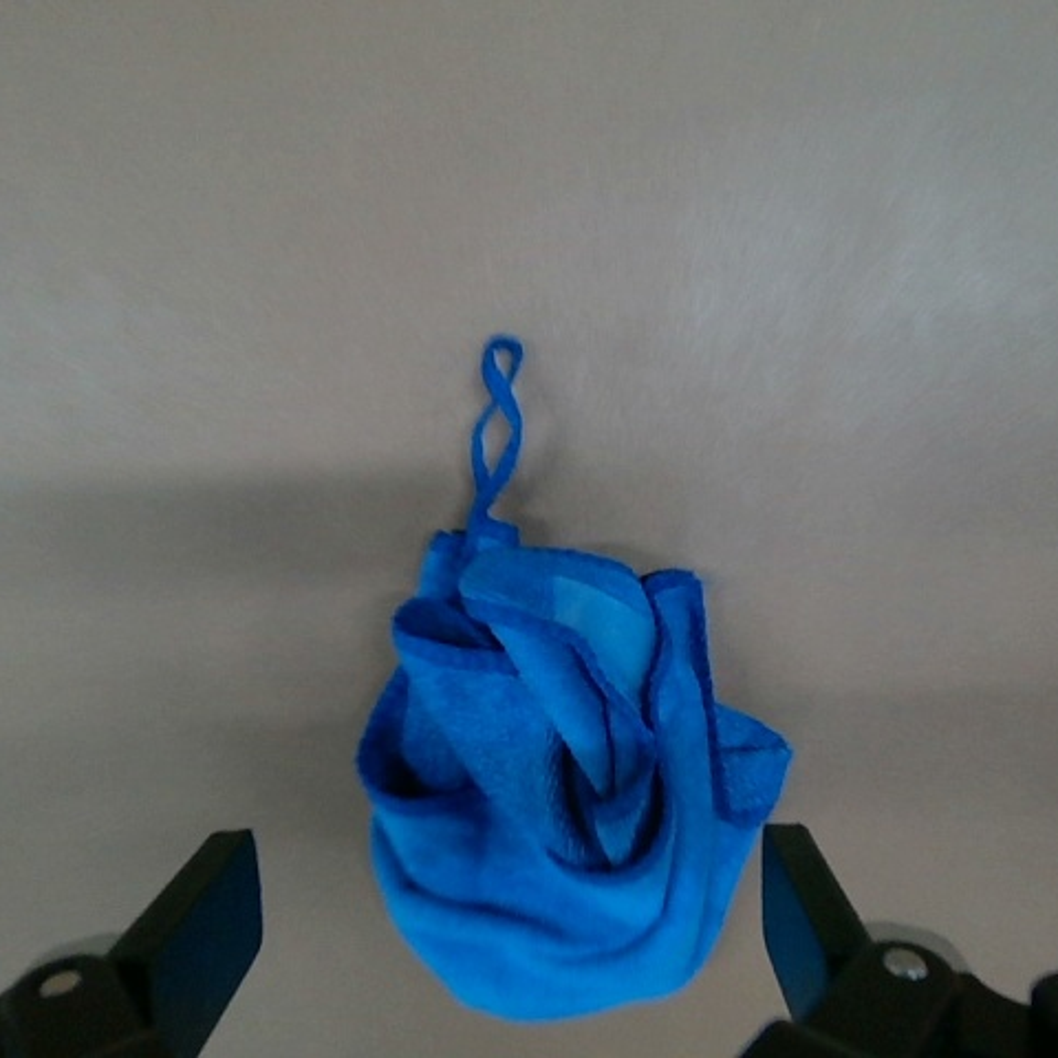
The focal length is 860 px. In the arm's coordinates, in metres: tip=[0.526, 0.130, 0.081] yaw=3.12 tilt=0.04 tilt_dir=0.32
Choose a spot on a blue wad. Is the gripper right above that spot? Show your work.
Blue wad: pixel (563, 781)
Spot straight below the gripper: (528, 746)
Gap right in the image: about 0.008 m
Gap up in the image: about -0.010 m
Image right, in the arm's axes = (cos(yaw), sin(yaw)) = (cos(3.12), sin(3.12)) = (-1.000, 0.022)
Image up, in the arm's axes = (-sin(yaw), cos(yaw)) = (-0.022, -1.000)
Move = gap right * image right + gap up * image up = 0.008 * (-1.000, 0.022) + (-0.010) * (-0.022, -1.000) = (-0.008, 0.010) m
New position = tip + move = (0.526, 0.130) + (-0.008, 0.010) = (0.518, 0.140) m
Length of the move = sqrt((-0.008)^2 + 0.010^2) = 0.013 m
Lined up (within 0.02 m)? 0.013 < 0.02, so yes
